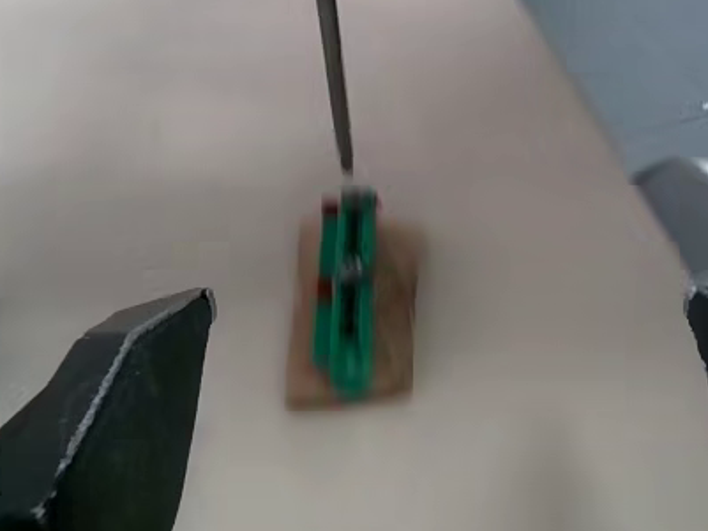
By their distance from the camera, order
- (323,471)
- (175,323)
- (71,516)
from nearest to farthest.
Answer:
(71,516) < (175,323) < (323,471)

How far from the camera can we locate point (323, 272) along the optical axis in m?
0.150

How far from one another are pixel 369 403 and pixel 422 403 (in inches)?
0.43

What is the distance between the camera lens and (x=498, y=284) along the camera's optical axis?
15.6 cm

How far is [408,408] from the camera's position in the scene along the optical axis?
14.1cm

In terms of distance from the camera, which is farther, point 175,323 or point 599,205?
point 599,205

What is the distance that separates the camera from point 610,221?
166mm

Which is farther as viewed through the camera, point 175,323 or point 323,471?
point 323,471

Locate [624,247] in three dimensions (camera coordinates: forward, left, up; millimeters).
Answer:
(160, -64, 4)

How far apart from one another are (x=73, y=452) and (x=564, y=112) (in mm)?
165

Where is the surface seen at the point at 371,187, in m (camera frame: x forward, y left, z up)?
(0.175, -0.004, 0.019)

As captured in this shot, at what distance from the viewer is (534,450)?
13.1 centimetres

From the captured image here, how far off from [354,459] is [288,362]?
2.6cm

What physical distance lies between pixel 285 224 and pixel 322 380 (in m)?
0.041

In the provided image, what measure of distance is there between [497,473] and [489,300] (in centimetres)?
4.0

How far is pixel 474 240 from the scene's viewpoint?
6.47 inches

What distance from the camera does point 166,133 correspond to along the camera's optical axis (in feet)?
0.606

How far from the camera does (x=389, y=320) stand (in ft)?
0.498

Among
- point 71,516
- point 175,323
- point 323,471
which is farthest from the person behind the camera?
point 323,471

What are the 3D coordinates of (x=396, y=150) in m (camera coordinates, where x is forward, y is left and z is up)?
(0.182, -0.011, 0.030)

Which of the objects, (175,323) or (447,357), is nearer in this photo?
(175,323)

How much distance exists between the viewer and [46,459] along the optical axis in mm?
62

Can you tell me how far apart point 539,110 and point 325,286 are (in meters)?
0.087
